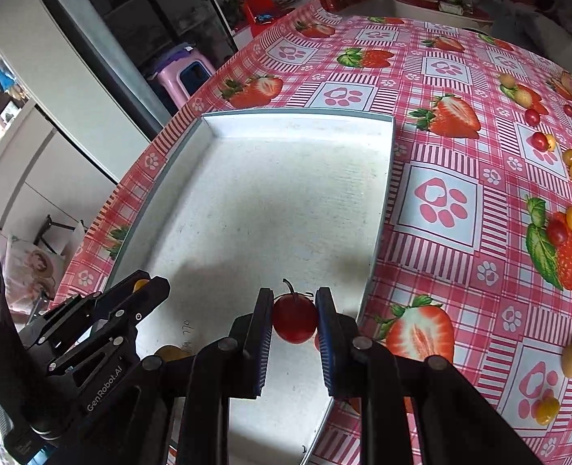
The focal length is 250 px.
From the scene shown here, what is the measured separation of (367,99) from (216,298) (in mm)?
262

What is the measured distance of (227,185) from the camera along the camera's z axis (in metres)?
0.236

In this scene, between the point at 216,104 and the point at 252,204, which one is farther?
the point at 216,104

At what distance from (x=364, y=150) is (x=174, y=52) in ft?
4.570

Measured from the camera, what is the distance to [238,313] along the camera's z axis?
0.573ft

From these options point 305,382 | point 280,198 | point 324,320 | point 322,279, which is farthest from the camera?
point 280,198

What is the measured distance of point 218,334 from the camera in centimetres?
17.1

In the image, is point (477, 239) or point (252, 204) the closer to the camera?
point (477, 239)

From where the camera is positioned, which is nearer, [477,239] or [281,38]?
[477,239]

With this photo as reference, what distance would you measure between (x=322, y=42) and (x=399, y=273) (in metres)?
0.430

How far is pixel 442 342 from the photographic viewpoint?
0.423 ft

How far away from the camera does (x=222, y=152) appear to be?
0.867 ft

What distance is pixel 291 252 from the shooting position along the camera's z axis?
7.30 inches

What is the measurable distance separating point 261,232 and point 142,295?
104 millimetres

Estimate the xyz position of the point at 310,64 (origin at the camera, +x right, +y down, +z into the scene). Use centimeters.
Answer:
(3.7, -26.0, 32.5)

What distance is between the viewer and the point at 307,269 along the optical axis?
0.176 metres

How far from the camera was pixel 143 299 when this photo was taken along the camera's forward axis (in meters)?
0.148

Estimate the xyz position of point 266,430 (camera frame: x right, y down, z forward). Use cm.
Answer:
(-1.4, 13.3, 13.0)

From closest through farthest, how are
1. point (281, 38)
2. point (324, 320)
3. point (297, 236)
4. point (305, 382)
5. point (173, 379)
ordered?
1. point (173, 379)
2. point (324, 320)
3. point (305, 382)
4. point (297, 236)
5. point (281, 38)

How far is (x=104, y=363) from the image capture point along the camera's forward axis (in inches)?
3.46

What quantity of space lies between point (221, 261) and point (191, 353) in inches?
3.11

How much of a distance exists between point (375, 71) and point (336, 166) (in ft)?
0.628

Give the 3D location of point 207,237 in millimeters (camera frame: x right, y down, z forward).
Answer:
(-69, 5, 214)
